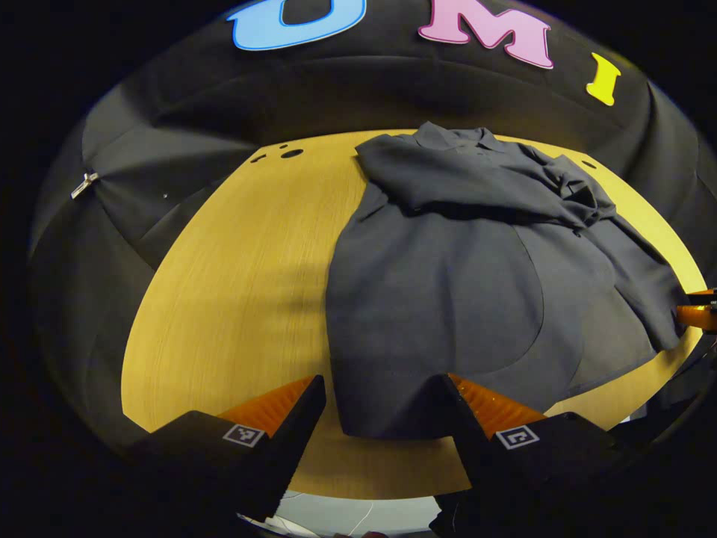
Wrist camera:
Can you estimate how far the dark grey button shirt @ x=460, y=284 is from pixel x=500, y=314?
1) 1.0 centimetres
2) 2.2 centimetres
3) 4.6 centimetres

3

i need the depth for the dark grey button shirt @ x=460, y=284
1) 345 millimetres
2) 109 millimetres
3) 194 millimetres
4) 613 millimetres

3

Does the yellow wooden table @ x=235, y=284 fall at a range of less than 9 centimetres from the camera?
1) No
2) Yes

1

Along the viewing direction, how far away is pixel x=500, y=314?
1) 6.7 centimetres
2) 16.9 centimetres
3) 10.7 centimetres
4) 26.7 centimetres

2

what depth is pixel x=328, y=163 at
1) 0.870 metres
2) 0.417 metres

2

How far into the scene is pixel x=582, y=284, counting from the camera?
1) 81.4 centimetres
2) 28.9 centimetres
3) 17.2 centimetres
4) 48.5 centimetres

3

